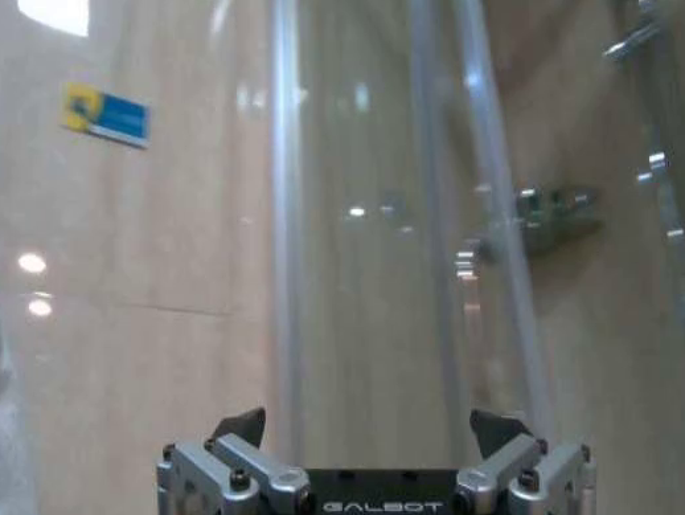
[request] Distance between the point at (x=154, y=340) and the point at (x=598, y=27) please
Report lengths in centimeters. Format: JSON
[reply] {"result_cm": 118.5}
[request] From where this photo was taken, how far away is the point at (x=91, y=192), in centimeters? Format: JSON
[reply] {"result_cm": 66.5}
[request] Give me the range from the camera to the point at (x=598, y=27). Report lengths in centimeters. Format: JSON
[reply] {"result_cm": 112.5}
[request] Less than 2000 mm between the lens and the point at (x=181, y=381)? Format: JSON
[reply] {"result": true}
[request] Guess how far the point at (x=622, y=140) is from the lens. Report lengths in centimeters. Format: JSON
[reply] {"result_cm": 103.5}
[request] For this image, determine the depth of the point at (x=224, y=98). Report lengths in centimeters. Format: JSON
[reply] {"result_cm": 82.5}
